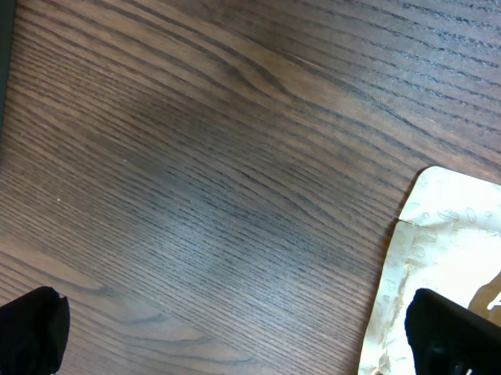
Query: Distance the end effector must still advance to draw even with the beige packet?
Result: Looks like 5.0 cm.
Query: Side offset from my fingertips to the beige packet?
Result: For the beige packet: 10.9 cm to the right.
